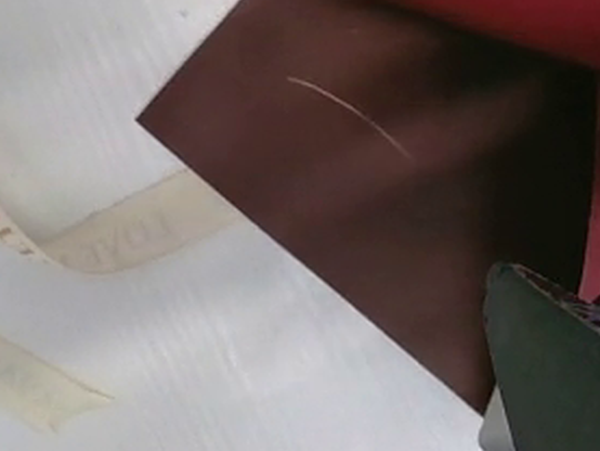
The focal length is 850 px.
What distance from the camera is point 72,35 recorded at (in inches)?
11.38

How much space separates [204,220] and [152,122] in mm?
41

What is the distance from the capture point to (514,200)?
0.330 metres

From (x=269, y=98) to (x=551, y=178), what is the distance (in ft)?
0.368

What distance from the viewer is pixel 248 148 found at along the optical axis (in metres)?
0.309

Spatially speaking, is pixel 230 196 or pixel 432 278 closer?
pixel 230 196

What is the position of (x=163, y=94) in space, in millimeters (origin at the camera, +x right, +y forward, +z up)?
(-49, 299, 47)

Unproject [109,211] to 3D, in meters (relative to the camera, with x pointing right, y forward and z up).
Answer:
(-0.070, 0.306, 0.005)

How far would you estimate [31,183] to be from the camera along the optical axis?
29.9 cm

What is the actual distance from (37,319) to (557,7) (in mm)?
211

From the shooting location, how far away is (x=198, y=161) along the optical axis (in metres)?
0.307

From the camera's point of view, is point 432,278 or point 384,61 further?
point 432,278

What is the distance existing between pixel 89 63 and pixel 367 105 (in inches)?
3.97

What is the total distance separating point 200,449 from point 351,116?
0.143 metres

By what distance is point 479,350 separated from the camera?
34.5 cm

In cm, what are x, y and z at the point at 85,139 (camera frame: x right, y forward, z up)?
(-7.7, 29.9, 3.1)

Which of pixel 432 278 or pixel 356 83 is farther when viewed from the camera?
pixel 432 278

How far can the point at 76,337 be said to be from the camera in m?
0.317

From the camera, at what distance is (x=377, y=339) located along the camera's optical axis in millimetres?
337

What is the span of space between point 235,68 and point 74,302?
0.105 metres

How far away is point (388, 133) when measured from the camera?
316 millimetres
